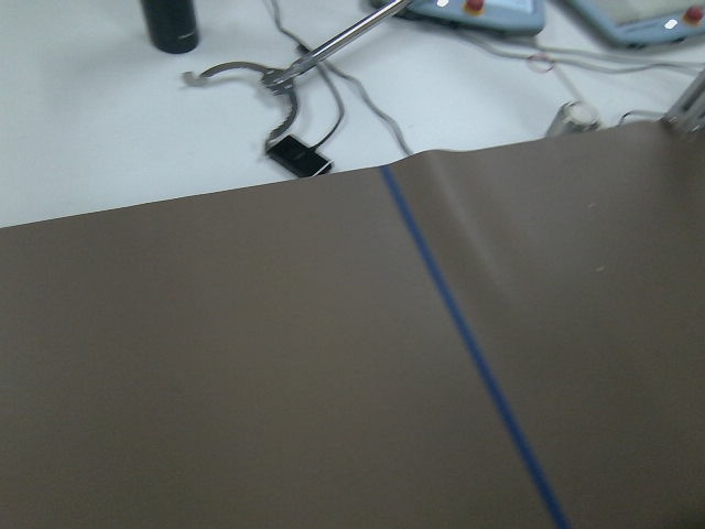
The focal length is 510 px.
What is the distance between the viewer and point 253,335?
1.359 feet

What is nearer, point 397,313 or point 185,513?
point 185,513

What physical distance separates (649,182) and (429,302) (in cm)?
39.2

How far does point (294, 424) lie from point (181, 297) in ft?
0.455

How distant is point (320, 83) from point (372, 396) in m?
0.481

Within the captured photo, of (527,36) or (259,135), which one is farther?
(527,36)

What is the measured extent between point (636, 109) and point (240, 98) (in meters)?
0.583

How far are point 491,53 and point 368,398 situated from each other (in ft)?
2.008

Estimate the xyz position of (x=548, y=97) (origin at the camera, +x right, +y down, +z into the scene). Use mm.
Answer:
(287, -248, 750)

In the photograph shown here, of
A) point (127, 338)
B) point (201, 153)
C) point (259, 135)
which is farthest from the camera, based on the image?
point (259, 135)

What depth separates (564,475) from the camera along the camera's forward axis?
1.356 ft

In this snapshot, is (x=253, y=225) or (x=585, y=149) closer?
(x=253, y=225)

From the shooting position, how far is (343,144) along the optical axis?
658 mm

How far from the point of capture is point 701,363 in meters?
0.514

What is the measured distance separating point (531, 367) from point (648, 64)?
658 mm

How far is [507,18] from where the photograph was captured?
76.4cm

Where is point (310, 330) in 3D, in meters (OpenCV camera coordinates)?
(-0.036, 0.053, 0.429)

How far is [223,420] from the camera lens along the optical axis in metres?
0.373

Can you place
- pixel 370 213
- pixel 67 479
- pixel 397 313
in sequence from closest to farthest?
pixel 67 479
pixel 397 313
pixel 370 213

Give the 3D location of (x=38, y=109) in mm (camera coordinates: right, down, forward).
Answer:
(-378, -189, 612)

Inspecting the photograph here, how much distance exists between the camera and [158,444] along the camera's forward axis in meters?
0.354

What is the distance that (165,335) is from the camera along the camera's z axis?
39.7 cm

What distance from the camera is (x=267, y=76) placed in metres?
0.671
